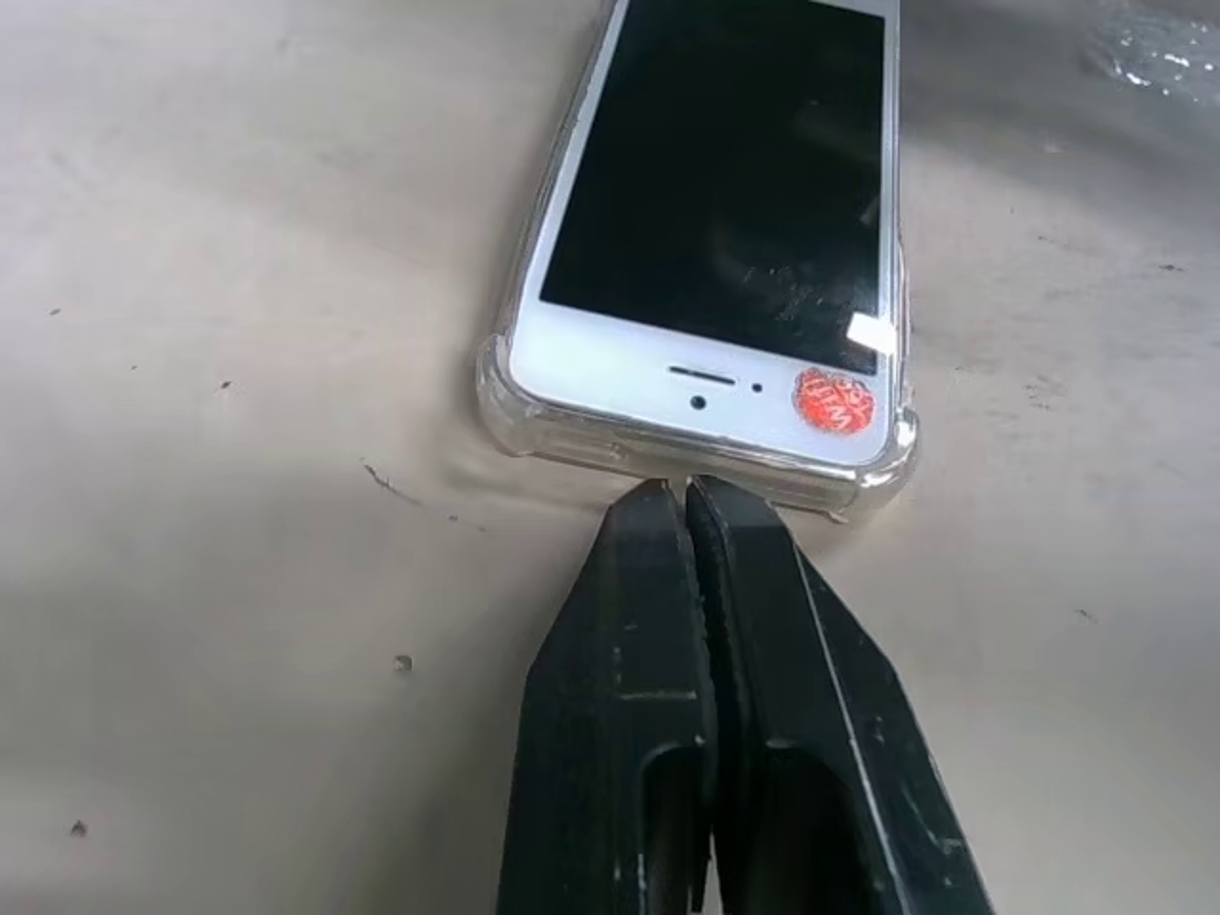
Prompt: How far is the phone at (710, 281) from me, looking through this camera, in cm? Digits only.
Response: 11.6

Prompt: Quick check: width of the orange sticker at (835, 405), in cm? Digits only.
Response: 1.1

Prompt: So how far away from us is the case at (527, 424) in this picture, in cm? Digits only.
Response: 10.4

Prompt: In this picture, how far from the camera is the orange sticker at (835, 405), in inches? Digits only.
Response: 4.2

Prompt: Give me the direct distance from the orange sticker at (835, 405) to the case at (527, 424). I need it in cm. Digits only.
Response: 4.4

